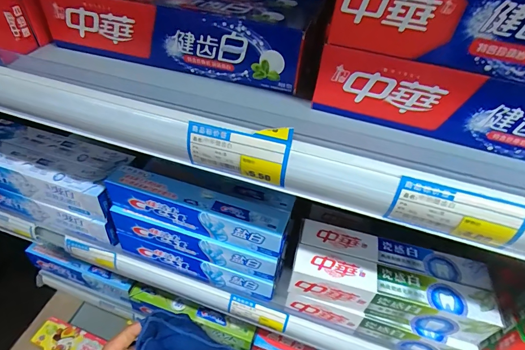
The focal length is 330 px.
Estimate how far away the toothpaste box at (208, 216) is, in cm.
35.9
